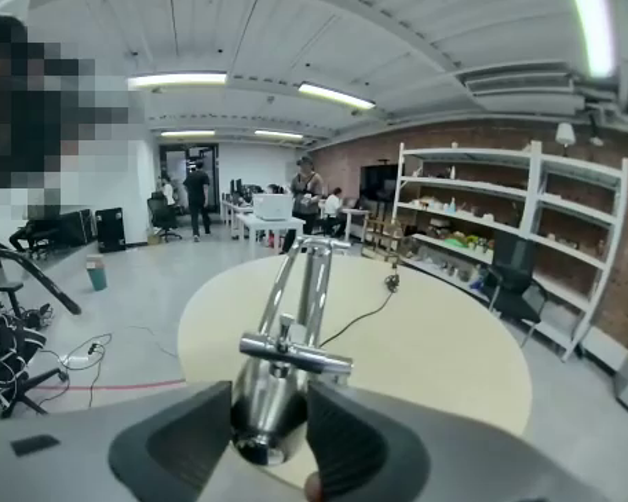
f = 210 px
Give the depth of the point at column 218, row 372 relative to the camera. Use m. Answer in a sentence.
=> It's 0.302 m away.
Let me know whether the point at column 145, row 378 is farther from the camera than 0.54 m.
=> Yes
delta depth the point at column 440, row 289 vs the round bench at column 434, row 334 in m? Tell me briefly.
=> Around 0.288 m deeper.
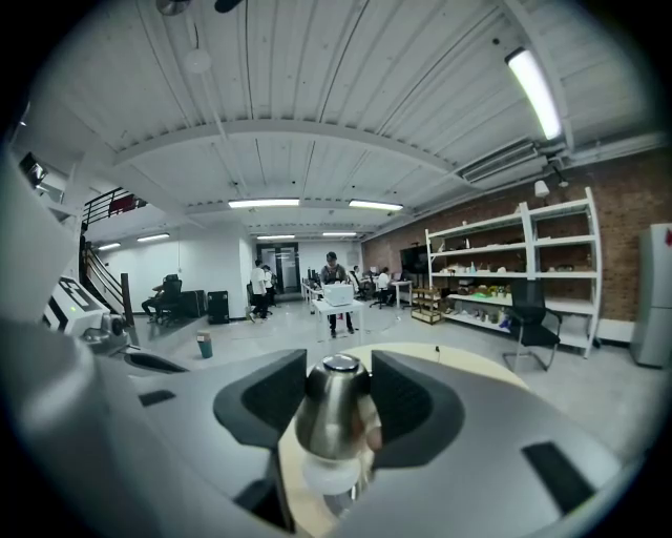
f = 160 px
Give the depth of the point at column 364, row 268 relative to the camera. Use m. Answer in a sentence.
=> It's 5.851 m away.
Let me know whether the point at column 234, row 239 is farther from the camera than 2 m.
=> Yes
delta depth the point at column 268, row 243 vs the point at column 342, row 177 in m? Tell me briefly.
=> Around 2.678 m deeper.
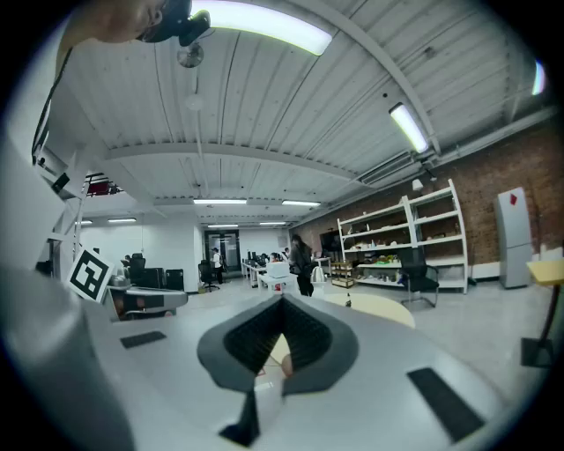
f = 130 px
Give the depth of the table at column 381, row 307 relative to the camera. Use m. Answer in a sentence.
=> It's 0.754 m away.
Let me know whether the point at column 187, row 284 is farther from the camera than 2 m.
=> Yes
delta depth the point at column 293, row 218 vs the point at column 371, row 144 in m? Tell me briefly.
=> Around 4.175 m deeper.
